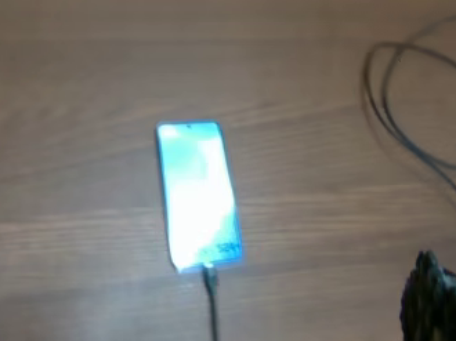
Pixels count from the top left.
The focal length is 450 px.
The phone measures 7.6 cm across.
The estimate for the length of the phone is 16.1 cm.
